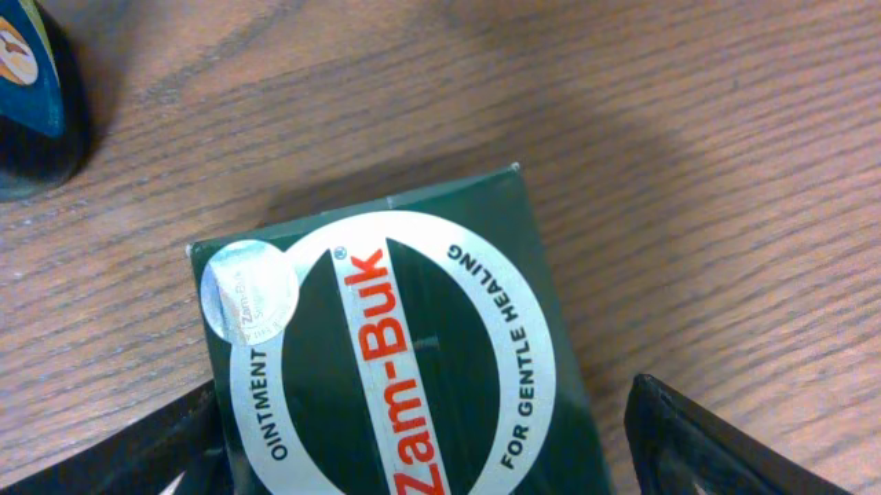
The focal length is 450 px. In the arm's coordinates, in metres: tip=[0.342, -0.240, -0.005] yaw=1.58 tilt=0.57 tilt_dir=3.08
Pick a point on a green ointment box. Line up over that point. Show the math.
Green ointment box: at (395, 366)
Where the gripper would land: (435, 409)
Offset right in the picture ≈ -0.008 m
Offset up in the picture ≈ 0.012 m
Picture right, in the arm's axes = (cos(yaw), sin(yaw)) = (cos(1.58), sin(1.58)) = (-0.009, 1.000)
Picture up, in the arm's axes = (-sin(yaw), cos(yaw)) = (-1.000, -0.009)
Move = offset right · picture right + offset up · picture up = -0.008 · (-0.009, 1.000) + 0.012 · (-1.000, -0.009) = (-0.012, -0.008) m
Target = tip + move = (0.342, -0.240) + (-0.012, -0.008) = (0.330, -0.248) m
Distance to move = √((-0.012)² + (-0.008)²) = 0.014 m
Lined up before the move (within 0.02 m)? 0.014 < 0.02, so yes
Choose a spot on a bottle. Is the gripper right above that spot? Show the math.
Bottle: at (44, 112)
Where the gripper would land: (435, 409)
Offset right in the picture ≈ -0.079 m
Offset up in the picture ≈ 0.060 m
Picture right, in the arm's axes = (cos(yaw), sin(yaw)) = (cos(1.58), sin(1.58)) = (-0.009, 1.000)
Picture up, in the arm's axes = (-sin(yaw), cos(yaw)) = (-1.000, -0.009)
Move = offset right · picture right + offset up · picture up = -0.079 · (-0.009, 1.000) + 0.060 · (-1.000, -0.009) = (-0.059, -0.080) m
Target = tip + move = (0.342, -0.240) + (-0.059, -0.080) = (0.283, -0.320) m
Distance to move = √((-0.059)² + (-0.080)²) = 0.099 m
Lined up (within 0.02 m)? 0.099 ≥ 0.02, so no
